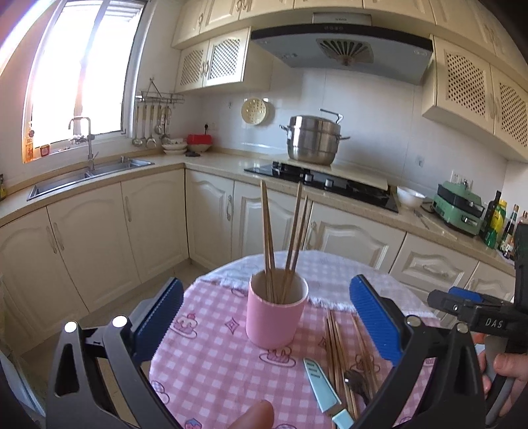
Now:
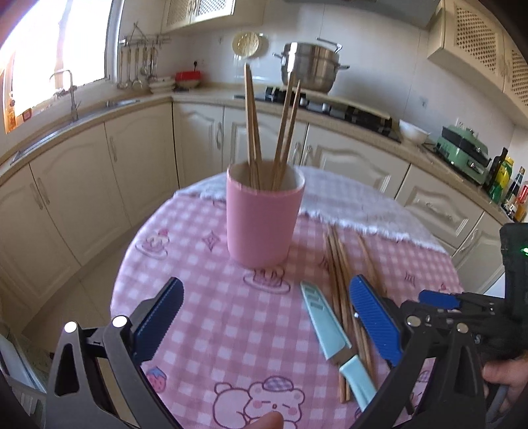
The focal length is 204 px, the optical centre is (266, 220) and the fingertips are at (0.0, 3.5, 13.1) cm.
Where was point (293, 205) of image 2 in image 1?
[299, 310]
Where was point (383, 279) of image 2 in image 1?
[372, 351]
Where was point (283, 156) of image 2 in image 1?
[292, 265]
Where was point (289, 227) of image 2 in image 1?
[295, 322]
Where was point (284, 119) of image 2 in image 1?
[293, 229]
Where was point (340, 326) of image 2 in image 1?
[333, 389]
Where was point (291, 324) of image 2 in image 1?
[296, 389]
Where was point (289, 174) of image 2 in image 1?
[296, 280]
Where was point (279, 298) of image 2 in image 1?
[286, 371]
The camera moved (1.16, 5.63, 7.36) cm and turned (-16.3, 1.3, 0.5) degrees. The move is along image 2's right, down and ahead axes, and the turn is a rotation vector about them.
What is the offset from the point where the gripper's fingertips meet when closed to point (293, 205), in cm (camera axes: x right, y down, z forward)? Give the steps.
Same point in image 1: (299, 310)
Lens distortion: too large to triangulate
Depth ≈ 19.3 cm
Right of the camera = (x - centre x) · depth / focal length = (293 - 266) · 19.3 / 204 = 2.6 cm
Down from the camera = (y - centre y) · depth / focal length = (205 - 220) · 19.3 / 204 = -1.4 cm
Offset = (right, down, depth) - fingertips = (2.6, -1.4, 19.3) - (0.0, 3.5, 13.1) = (2.6, -4.9, 6.2) cm
Between the fingers? no
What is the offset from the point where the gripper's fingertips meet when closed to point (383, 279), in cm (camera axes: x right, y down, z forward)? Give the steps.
Same point in image 1: (372, 351)
Lens distortion: too large to triangulate
Depth ≈ 24.5 cm
Right of the camera ≈ 16.6 cm
Down from the camera ≈ 8.3 cm
Offset = (right, down, depth) - fingertips = (16.6, 8.3, 24.5) - (0.0, 3.5, 13.1) = (16.6, 4.8, 11.4) cm
Between the fingers? no
